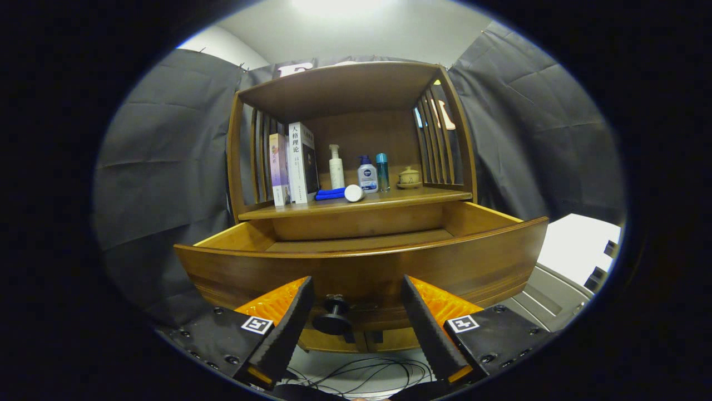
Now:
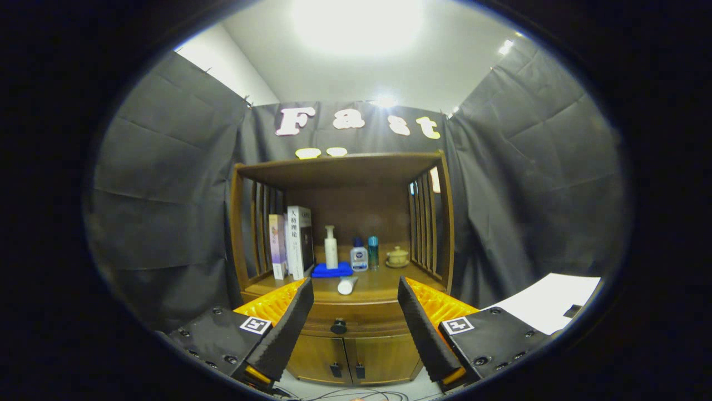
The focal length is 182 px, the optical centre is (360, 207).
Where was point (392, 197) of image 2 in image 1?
[398, 122]
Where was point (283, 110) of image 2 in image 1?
[280, 68]
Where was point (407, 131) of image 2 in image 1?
hidden
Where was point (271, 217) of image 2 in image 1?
[272, 137]
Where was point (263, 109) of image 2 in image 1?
[259, 71]
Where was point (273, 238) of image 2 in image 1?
[273, 158]
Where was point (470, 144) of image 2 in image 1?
[472, 90]
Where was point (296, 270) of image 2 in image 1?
[298, 190]
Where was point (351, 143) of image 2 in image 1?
hidden
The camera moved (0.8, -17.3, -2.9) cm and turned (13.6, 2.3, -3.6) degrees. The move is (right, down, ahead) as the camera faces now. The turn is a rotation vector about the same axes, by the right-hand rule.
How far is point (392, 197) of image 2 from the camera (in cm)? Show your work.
Match in image 1: (398, 122)
Lens distortion: too large to triangulate
Depth by eye ≈ 75.7 cm
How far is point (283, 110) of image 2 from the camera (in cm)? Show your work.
Match in image 1: (280, 68)
Lens distortion: too large to triangulate
Depth by eye ≈ 128.9 cm
